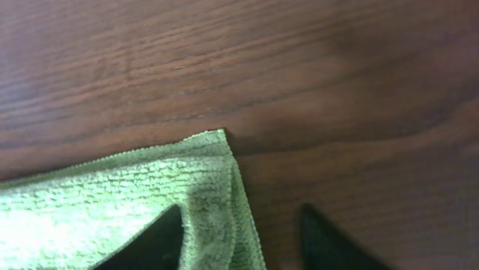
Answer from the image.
Should the hand be moved left or right to match up with the green cloth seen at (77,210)? Return JSON.
Answer:
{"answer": "left"}
What is the forward (approach-axis) distance from the jaw tips to the green cloth, in centimetres? Round it. Return JSON.
Answer:
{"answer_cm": 2}
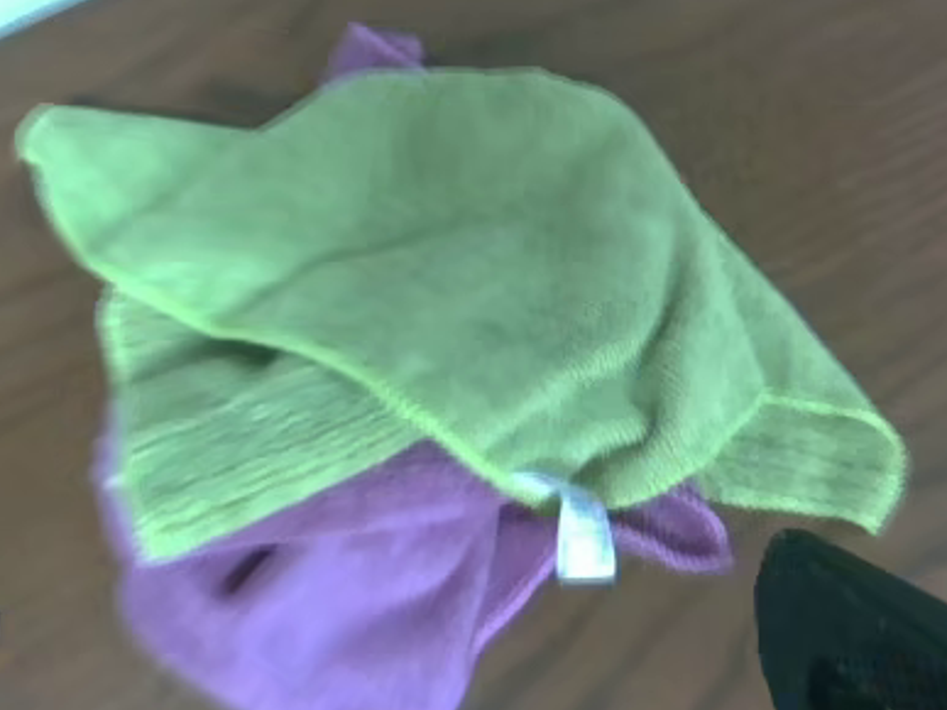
Should the hand be moved left or right to match up with the green cloth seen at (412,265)? Return JSON.
Answer:
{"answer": "right"}
What is the forward (approach-axis) distance from the jaw tips to the green cloth, in centimetres? Round it. Return JSON.
Answer:
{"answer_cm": 16}
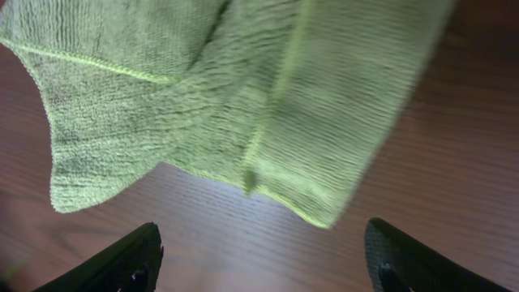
What is the forward (approach-axis) distance from the jaw tips to the green cloth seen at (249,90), in centimetres? Round it. Return JSON.
Answer:
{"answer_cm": 6}
